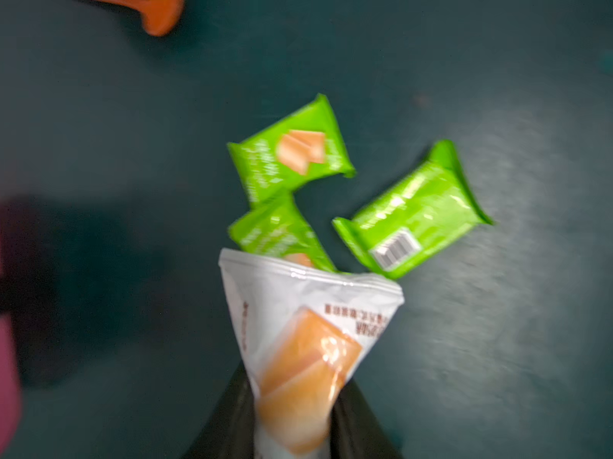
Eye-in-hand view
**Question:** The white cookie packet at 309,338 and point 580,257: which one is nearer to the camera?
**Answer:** The white cookie packet at 309,338.

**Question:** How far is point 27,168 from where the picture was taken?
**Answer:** ~21 cm.

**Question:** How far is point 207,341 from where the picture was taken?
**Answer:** ~19 cm.

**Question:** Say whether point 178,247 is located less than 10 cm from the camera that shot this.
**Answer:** No.

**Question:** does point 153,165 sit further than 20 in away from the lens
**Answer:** No.

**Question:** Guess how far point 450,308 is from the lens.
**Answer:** ~16 cm.

